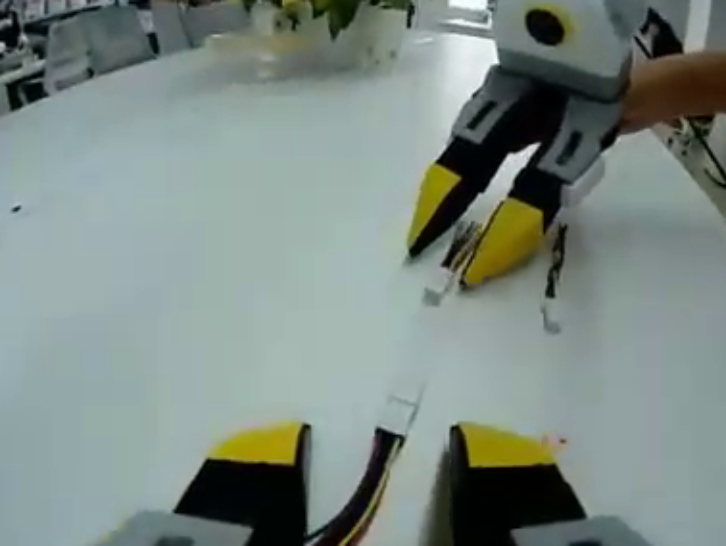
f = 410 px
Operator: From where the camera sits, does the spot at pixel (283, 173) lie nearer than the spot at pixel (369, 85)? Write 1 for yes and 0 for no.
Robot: 1
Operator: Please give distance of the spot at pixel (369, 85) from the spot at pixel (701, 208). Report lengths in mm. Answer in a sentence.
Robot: distance from the spot at pixel (369, 85) to the spot at pixel (701, 208) is roughly 471 mm
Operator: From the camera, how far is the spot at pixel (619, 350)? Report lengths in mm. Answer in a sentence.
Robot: Seen from the camera, the spot at pixel (619, 350) lies at a depth of 162 mm.
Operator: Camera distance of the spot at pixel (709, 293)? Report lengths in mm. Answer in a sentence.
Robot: The distance from the camera to the spot at pixel (709, 293) is 191 mm.
